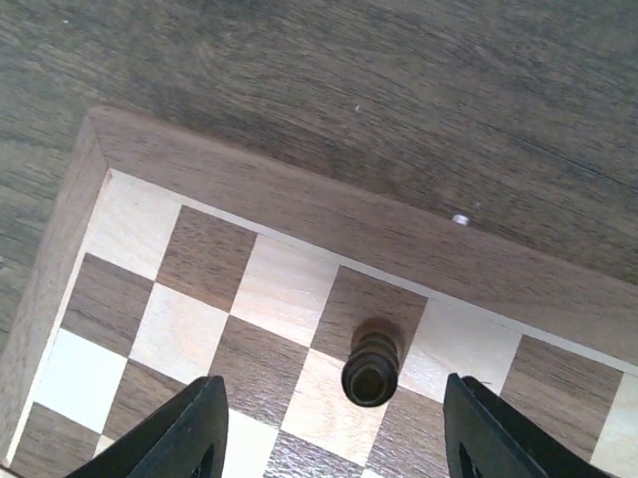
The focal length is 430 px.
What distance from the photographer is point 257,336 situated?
0.485 ft

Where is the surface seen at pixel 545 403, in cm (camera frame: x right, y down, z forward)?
(7.0, 5.1, 12.9)

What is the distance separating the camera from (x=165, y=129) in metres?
0.16

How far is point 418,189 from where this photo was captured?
0.540 feet

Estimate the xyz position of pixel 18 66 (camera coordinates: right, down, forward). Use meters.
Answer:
(-0.140, -0.080, 0.203)

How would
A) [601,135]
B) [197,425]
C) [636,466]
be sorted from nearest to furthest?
[197,425] → [636,466] → [601,135]

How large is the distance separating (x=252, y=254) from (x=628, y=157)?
138 millimetres

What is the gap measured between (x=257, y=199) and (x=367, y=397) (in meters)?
0.08

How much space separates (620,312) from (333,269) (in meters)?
0.09

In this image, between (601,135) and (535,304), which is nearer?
(535,304)

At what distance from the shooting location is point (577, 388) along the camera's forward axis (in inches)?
5.03

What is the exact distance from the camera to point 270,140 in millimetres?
177

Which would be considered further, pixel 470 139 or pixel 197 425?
pixel 470 139

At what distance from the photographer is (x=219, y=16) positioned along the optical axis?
7.27 inches

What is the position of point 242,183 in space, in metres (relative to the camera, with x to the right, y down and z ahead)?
(-0.027, -0.019, 0.152)

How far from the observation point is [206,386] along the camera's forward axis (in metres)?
0.08

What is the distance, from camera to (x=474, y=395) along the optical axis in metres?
0.08

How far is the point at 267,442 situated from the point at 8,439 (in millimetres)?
103

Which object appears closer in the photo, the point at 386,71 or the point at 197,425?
the point at 197,425

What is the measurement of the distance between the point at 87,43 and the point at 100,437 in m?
0.17

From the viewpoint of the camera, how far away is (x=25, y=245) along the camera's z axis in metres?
0.20

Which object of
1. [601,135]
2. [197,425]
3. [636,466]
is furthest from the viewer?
[601,135]

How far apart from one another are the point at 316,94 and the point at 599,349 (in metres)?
0.14
